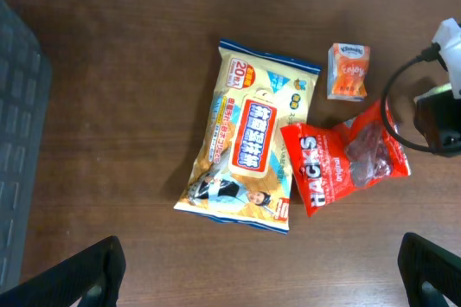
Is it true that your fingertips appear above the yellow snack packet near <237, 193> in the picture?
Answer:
no
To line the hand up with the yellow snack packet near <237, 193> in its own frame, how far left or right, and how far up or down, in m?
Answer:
left by 0.030 and down by 0.112
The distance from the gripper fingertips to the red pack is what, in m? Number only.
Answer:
0.273
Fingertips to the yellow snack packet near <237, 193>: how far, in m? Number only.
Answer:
0.229
